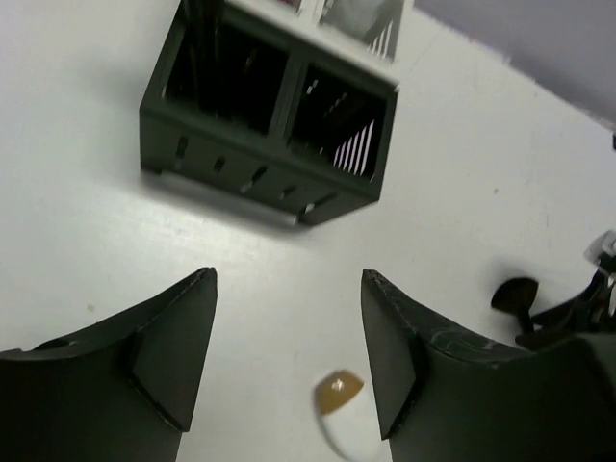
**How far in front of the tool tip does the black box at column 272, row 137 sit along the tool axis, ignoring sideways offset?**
approximately 5.9 in

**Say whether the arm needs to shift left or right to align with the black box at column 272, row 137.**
left

